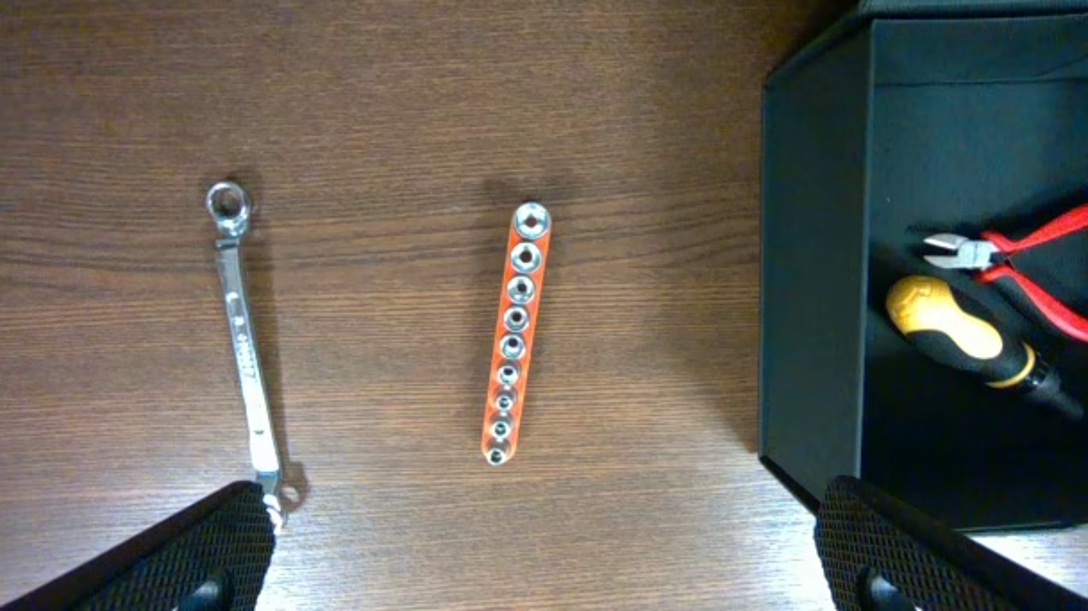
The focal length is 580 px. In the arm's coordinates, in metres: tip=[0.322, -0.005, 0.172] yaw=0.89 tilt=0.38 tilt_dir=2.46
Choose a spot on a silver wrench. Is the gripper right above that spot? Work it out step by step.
Silver wrench: at (227, 199)
Spot straight below the gripper: (547, 346)
Offset right in the image ≈ -0.149 m
Offset up in the image ≈ 0.068 m
Image right, in the arm's axes = (cos(yaw), sin(yaw)) = (cos(0.89), sin(0.89)) = (0.629, 0.777)
Image up, in the arm's axes = (-sin(yaw), cos(yaw)) = (-0.777, 0.629)
Move = offset right · image right + offset up · image up = -0.149 · (0.629, 0.777) + 0.068 · (-0.777, 0.629) = (-0.147, -0.073) m
Target = tip + move = (0.322, -0.005) + (-0.147, -0.073) = (0.175, -0.078) m
Distance to move = √((-0.147)² + (-0.073)²) = 0.164 m
Lined up (within 0.02 m)? 0.164 ≥ 0.02, so no
